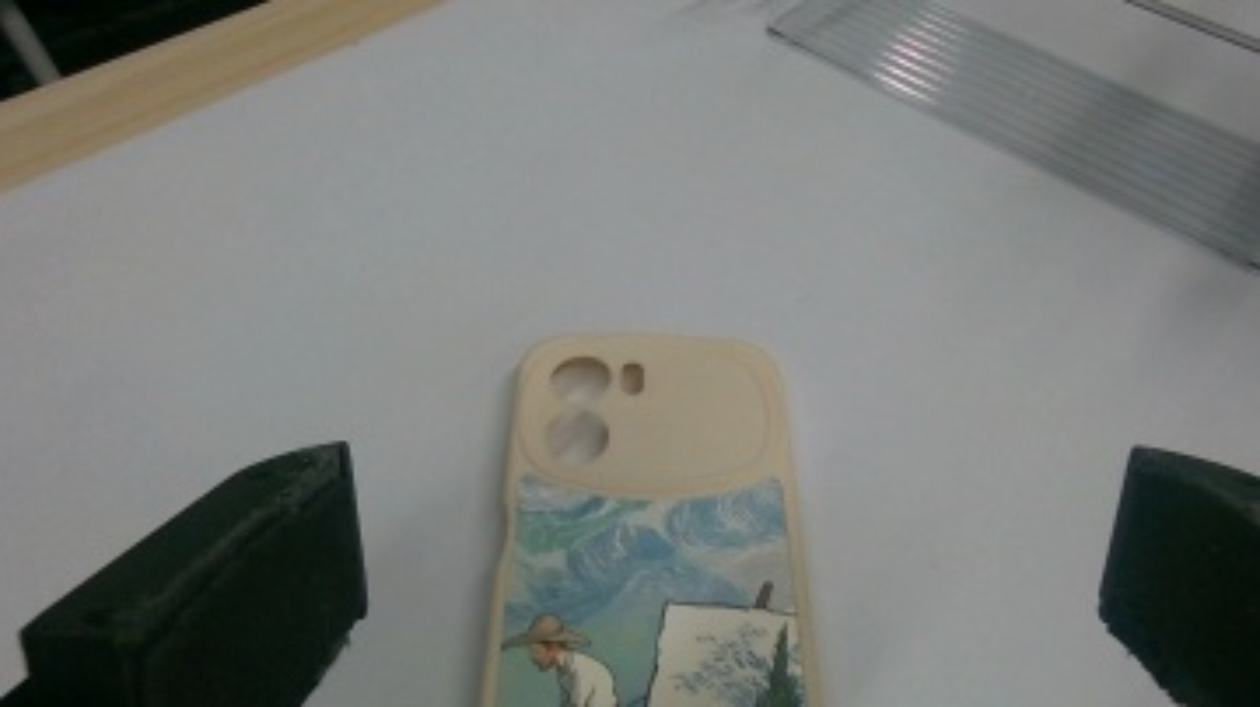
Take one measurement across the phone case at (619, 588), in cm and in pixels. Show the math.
Physical span ~ 8.1 cm
Endpoints: (498, 588), (803, 588)
Span in pixels = 803 - 498 = 305 px
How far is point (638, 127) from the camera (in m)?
0.329
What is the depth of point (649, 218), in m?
0.295
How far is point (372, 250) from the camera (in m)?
0.275
